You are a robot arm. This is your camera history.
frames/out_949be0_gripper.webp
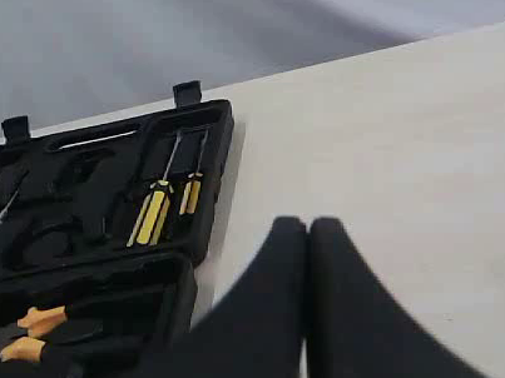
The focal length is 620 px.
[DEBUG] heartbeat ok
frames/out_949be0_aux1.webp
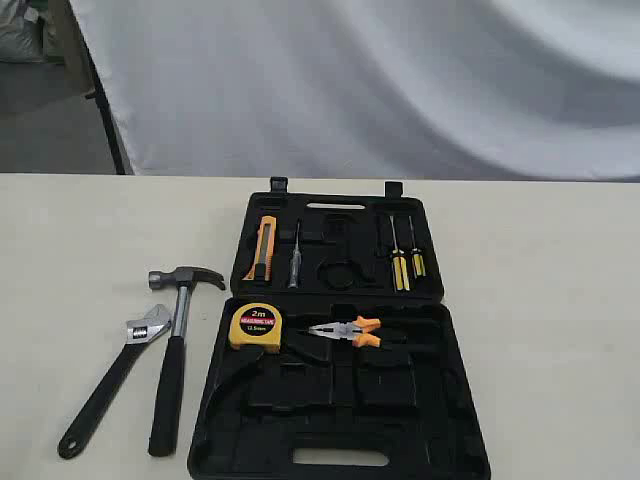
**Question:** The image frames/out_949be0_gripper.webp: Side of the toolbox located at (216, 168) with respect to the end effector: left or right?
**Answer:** Left for the toolbox located at (216, 168).

